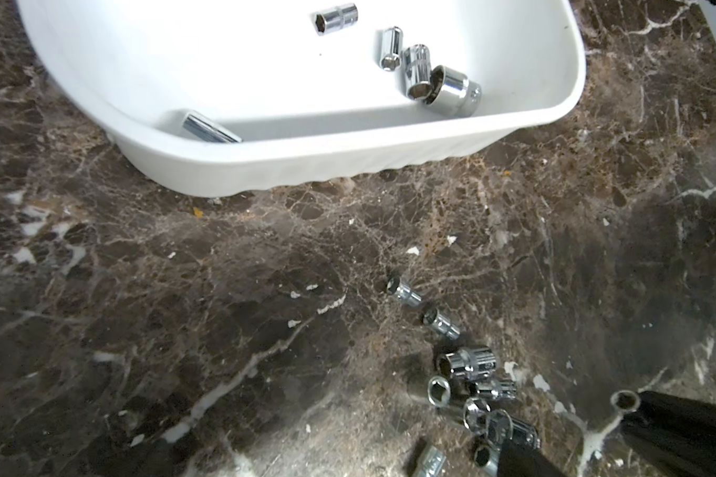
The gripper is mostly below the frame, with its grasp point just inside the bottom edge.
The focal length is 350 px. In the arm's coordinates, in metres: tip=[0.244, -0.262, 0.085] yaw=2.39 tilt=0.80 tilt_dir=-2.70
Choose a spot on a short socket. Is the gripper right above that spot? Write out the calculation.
Short socket: at (455, 94)
Going straight down, the gripper lands at: (284, 420)
Gap right in the image ≈ 0.087 m
Gap up in the image ≈ 0.165 m
Image right, in the arm's axes = (cos(yaw), sin(yaw)) = (cos(2.39), sin(2.39)) = (-0.731, 0.683)
Image up, in the arm's axes = (-sin(yaw), cos(yaw)) = (-0.683, -0.731)
Move = gap right × image right + gap up × image up = 0.087 × (-0.731, 0.683) + 0.165 × (-0.683, -0.731) = (-0.176, -0.061) m
Target = tip + move = (0.244, -0.262) + (-0.176, -0.061) = (0.068, -0.323) m
Length of the move = √((-0.176)² + (-0.061)²) = 0.186 m
Lined up (within 0.02 m)? 0.186 ≥ 0.02, so no
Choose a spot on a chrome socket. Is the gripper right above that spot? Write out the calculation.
Chrome socket: at (336, 17)
Going straight down, the gripper lands at: (284, 420)
Gap right in the image ≈ 0.018 m
Gap up in the image ≈ 0.203 m
Image right, in the arm's axes = (cos(yaw), sin(yaw)) = (cos(2.39), sin(2.39)) = (-0.731, 0.683)
Image up, in the arm's axes = (-sin(yaw), cos(yaw)) = (-0.683, -0.731)
Move = gap right × image right + gap up × image up = 0.018 × (-0.731, 0.683) + 0.203 × (-0.683, -0.731) = (-0.152, -0.136) m
Target = tip + move = (0.244, -0.262) + (-0.152, -0.136) = (0.092, -0.398) m
Length of the move = √((-0.152)² + (-0.136)²) = 0.204 m
Lined up (within 0.02 m)? 0.204 ≥ 0.02, so no
